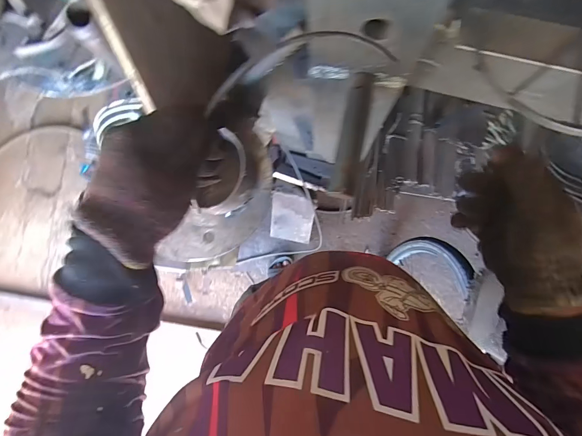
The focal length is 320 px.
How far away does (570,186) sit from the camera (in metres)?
0.839

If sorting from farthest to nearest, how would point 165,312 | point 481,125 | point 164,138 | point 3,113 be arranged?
point 3,113
point 165,312
point 481,125
point 164,138

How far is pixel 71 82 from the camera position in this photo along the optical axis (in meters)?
0.573

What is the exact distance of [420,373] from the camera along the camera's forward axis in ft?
0.720

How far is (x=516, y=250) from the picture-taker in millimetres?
301

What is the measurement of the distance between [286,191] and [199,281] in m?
0.586

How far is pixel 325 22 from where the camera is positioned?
0.330 metres

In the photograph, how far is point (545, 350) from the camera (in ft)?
0.975

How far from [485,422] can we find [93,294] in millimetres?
267

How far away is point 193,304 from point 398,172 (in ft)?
3.131

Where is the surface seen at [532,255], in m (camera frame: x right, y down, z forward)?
(0.216, 0.034, 0.287)

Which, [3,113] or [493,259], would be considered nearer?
[493,259]

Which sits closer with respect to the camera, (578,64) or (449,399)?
(449,399)

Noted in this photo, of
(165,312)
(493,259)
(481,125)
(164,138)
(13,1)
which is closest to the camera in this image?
(164,138)

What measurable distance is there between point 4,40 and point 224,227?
0.535m

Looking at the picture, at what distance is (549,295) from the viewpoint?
0.930 feet

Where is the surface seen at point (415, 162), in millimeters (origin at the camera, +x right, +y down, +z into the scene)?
(342, -154, 881)

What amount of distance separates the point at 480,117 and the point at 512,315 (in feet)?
2.432

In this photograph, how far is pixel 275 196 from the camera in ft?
3.649

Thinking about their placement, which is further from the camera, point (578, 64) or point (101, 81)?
point (101, 81)

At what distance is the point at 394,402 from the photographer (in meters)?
0.193

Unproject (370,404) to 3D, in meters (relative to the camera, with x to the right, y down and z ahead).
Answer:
(0.047, 0.109, 0.189)

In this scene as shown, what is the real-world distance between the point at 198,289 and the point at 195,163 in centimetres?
117.8
